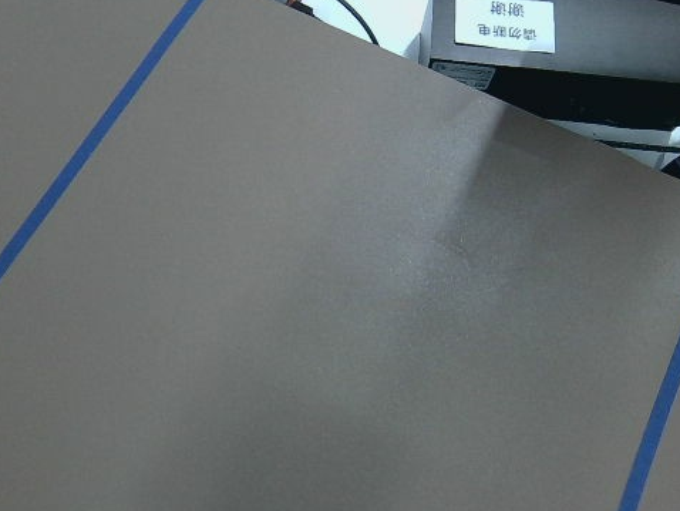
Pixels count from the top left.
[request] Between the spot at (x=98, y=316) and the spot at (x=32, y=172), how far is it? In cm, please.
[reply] approximately 11.0 centimetres
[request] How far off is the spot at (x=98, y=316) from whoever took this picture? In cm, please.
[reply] approximately 39.8 centimetres
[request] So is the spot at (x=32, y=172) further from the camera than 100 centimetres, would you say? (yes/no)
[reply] no
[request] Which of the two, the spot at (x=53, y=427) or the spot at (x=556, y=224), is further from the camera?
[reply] the spot at (x=556, y=224)
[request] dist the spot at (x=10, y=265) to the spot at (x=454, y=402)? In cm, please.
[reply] approximately 28.6 centimetres
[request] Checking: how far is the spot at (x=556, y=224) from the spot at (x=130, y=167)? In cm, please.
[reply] approximately 28.4 centimetres
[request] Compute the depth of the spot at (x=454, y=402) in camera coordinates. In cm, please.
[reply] approximately 39.3 centimetres
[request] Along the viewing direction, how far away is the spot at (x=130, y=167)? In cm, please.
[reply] approximately 43.2 centimetres
